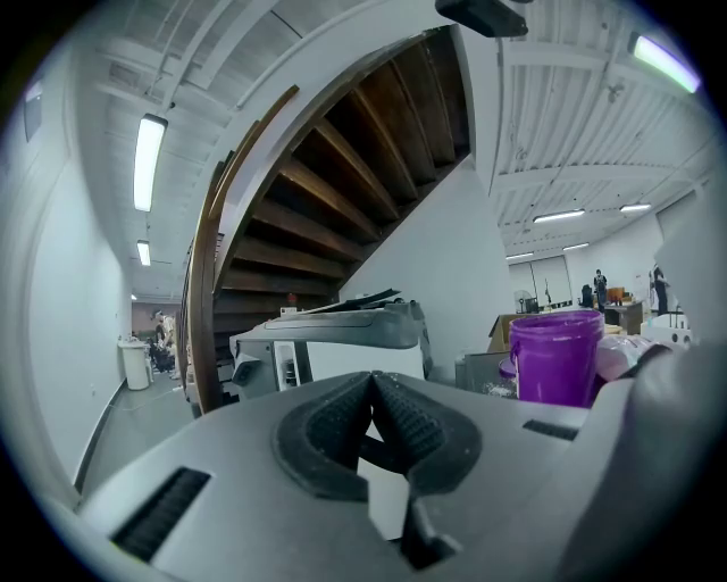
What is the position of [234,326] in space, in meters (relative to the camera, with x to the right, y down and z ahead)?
(-1.094, 0.311, 1.205)

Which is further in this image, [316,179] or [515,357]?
[316,179]

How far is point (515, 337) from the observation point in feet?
0.731

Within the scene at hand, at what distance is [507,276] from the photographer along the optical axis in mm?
1225

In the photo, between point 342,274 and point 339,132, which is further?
point 342,274

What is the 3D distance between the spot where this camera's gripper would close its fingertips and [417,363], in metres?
0.404

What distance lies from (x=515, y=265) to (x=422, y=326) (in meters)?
4.716

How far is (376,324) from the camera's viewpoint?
425 mm

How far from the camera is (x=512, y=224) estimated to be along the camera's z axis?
9.054 feet

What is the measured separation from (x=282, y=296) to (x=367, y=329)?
1349 mm

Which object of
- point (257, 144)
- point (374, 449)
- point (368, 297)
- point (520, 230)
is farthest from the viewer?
point (520, 230)

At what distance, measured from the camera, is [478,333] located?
4.252 feet

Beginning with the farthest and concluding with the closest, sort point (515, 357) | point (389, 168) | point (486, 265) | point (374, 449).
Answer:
point (486, 265) → point (389, 168) → point (374, 449) → point (515, 357)

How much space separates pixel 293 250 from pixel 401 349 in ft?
3.702

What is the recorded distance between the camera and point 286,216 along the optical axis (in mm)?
940

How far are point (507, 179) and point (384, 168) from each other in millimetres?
1838

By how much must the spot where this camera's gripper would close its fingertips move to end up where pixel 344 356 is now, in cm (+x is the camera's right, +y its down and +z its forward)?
(-5.8, 10.3, 27.2)

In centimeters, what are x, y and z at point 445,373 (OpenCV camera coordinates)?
(69.6, 73.9, 134.1)

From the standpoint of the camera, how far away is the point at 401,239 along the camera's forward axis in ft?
5.183

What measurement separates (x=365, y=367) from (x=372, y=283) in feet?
4.424

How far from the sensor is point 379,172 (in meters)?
1.125

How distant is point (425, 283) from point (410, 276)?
0.148 metres

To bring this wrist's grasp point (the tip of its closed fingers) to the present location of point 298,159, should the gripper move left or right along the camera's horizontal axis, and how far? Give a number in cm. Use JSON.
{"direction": "left", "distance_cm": 38.2}

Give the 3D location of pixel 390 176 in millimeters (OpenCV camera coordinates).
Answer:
(182, -866, 1175)

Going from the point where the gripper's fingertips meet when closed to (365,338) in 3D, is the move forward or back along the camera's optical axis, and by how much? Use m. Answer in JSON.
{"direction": "forward", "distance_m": 0.282}

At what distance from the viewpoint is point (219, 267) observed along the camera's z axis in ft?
2.813

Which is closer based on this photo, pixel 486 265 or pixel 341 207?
pixel 341 207
